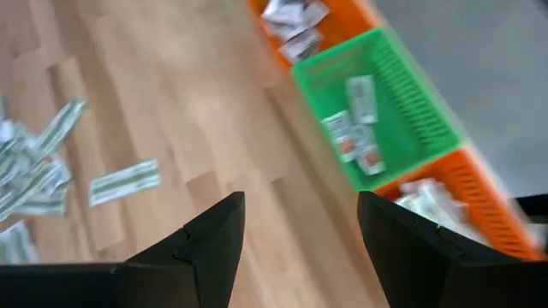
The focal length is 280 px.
Which edge of the strip, right or left as the camera sees it, should a person grab to hold it at the end nearest the gripper? right
Should a person facing the camera turn left to look at the strip? no
If you stood in front of the camera looking at it, would the green basket at (415, 133) be on your right? no
